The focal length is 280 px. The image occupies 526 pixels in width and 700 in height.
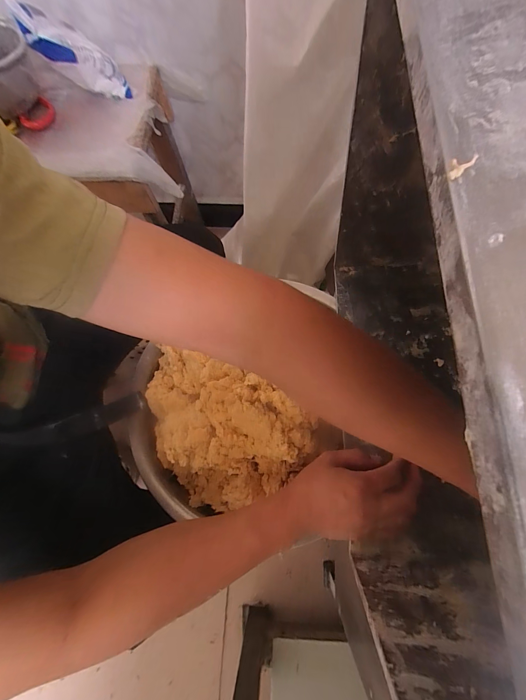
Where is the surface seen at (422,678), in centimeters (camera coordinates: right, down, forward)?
(8.4, 17.2, 13.9)

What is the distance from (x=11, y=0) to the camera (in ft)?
1.493

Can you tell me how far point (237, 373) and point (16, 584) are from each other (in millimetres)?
293

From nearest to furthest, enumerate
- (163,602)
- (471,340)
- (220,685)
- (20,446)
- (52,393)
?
(471,340) < (163,602) < (20,446) < (52,393) < (220,685)

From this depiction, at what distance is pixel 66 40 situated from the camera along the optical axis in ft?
1.574

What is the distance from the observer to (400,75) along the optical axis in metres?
0.200

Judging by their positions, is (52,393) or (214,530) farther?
(52,393)

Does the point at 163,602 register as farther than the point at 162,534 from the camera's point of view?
No

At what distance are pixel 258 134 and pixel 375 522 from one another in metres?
0.591

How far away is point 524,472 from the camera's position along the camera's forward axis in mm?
52

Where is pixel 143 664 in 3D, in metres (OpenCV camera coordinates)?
(-0.250, 0.665, 0.588)

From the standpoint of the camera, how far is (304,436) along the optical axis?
37.1 cm

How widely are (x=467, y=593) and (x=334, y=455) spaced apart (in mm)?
156

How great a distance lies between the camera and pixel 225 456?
0.418 meters

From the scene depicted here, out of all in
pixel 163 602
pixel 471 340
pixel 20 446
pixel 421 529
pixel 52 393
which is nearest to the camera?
pixel 471 340

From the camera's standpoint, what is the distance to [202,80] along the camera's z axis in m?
0.582

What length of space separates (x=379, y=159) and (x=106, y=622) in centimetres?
49.6

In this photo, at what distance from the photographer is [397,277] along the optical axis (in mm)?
397

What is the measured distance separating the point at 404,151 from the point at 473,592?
0.383 metres

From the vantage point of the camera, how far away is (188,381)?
0.448m

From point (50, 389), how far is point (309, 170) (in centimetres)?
59.1

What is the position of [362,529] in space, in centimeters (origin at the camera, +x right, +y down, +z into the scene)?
(10.6, 19.1, 28.9)
